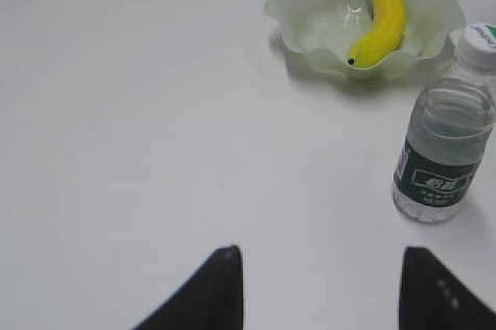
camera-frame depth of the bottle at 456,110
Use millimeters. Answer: 343 millimeters
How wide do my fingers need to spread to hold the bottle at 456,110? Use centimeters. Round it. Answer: 5 centimeters
